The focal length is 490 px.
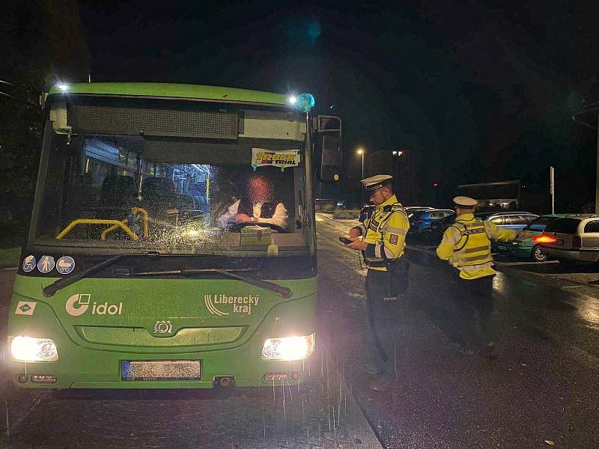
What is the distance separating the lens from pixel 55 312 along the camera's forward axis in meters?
3.28

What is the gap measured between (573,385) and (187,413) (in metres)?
3.65

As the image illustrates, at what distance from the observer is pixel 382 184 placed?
188 inches

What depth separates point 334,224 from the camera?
3806cm

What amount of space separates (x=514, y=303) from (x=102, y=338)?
24.8 ft

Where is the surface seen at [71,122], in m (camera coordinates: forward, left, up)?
(3.73, 1.74, 0.78)

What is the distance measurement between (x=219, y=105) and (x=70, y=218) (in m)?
1.44

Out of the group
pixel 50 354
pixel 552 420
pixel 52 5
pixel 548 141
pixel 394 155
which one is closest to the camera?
pixel 50 354

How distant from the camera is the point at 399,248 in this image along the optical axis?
15.1 ft

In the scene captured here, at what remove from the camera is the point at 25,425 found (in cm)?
364

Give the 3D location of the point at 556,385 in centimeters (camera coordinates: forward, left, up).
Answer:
(474, -249, -156)

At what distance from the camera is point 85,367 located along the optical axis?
131 inches

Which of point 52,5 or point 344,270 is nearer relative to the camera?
point 344,270

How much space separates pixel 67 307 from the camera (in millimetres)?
3289

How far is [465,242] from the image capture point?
5.32 meters

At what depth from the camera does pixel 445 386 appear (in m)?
4.64

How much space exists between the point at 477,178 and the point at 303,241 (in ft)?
145

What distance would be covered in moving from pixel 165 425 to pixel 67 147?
7.39 feet

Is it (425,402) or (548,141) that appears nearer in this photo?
(425,402)

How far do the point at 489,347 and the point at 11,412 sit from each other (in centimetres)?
504

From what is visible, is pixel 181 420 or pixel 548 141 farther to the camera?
pixel 548 141

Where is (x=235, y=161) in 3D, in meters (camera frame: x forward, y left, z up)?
(4.00, 0.52, 0.52)

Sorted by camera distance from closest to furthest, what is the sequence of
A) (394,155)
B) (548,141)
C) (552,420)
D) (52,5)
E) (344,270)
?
(552,420) < (344,270) < (52,5) < (548,141) < (394,155)
